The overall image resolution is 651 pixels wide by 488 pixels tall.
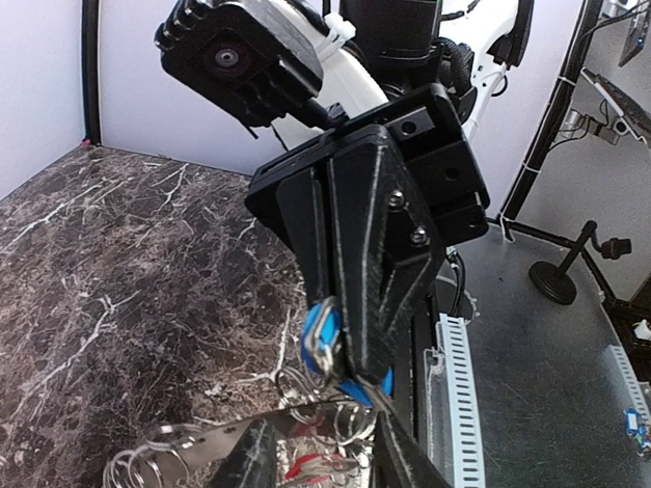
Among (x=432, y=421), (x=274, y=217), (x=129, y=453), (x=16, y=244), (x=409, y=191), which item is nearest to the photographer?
(x=409, y=191)

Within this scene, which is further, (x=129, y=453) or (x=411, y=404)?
(x=411, y=404)

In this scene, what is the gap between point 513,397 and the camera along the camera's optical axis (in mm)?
384

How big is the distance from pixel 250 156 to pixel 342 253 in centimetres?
69.1

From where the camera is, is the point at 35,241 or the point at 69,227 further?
the point at 69,227

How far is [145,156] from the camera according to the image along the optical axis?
0.685 m

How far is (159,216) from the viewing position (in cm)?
53.6

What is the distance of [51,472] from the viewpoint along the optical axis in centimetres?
20.9

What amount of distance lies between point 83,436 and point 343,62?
368 millimetres

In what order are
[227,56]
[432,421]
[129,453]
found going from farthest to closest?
[432,421] > [129,453] > [227,56]

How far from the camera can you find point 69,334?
1.079 feet

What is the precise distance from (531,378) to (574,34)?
2.034ft

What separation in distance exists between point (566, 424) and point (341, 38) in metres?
0.503

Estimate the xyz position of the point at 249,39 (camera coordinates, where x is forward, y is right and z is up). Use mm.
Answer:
(91, -22, 60)

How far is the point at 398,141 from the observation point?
0.139 metres

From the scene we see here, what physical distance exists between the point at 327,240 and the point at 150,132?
79.7 cm

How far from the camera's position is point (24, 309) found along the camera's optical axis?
33.0 cm

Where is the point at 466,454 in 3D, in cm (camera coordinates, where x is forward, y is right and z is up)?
(31.6, 15.3, -22.5)

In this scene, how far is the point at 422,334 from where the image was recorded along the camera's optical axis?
449 mm

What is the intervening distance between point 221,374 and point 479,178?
0.320 metres

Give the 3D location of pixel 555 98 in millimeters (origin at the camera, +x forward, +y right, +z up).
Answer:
(559, 454, 285)

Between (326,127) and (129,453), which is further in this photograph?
(129,453)

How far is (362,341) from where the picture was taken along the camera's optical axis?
0.099 m
